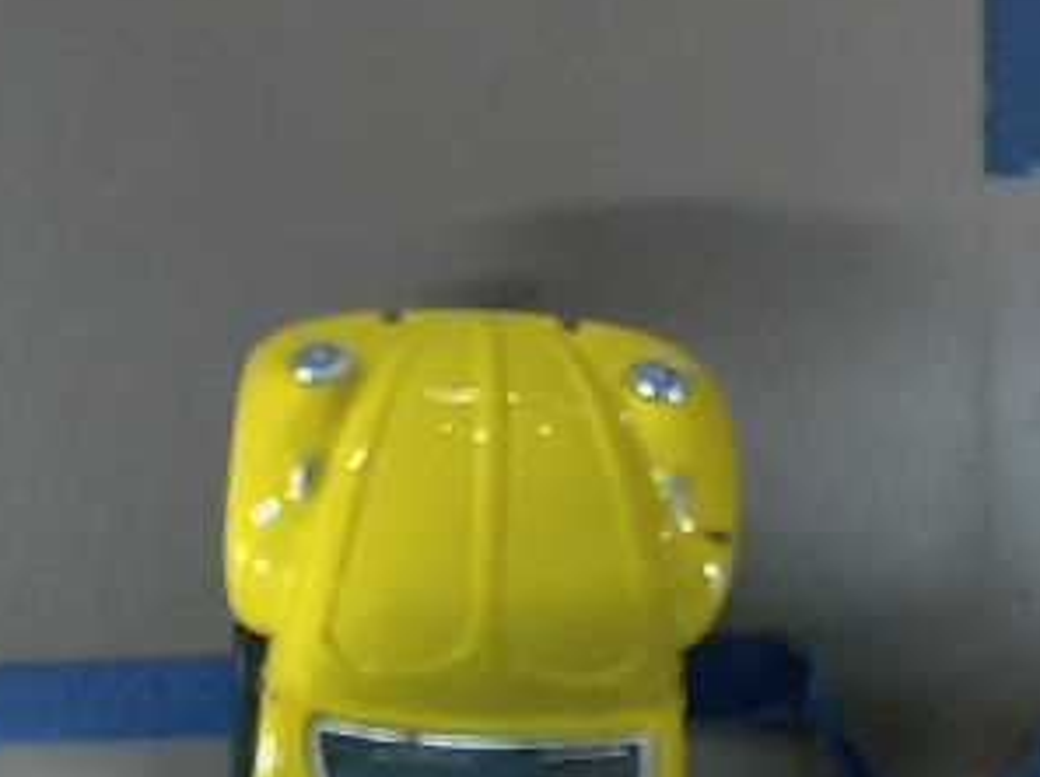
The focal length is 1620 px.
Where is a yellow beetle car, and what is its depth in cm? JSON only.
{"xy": [463, 747], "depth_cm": 13.8}
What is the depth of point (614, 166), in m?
0.186
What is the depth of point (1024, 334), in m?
0.186
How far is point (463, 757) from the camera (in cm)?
13.8
